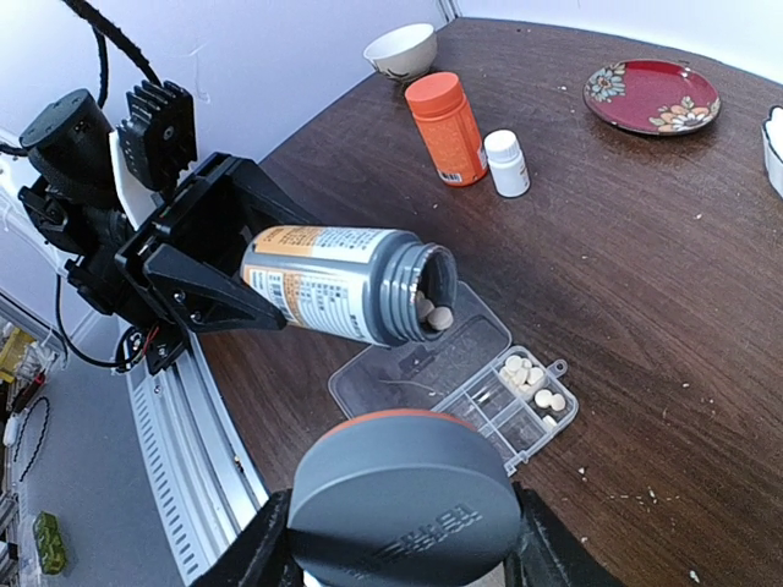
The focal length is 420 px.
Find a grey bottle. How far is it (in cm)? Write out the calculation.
Location: (329, 281)
Opposite edges: (342, 336), (355, 228)
Span in pixels = √((355 − 342)² + (336 − 228)²) = 109 px
True span ≈ 4.8 cm
Distance = focal length × true span ÷ span in pixels = 420 × 4.8 ÷ 109 = 18.5 cm
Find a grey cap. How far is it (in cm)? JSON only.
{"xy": [398, 495], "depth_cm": 7.0}
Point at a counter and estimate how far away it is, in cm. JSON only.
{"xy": [635, 232], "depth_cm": 30.1}
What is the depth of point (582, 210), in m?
0.34
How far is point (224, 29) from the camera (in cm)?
54.0
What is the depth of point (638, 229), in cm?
30.3
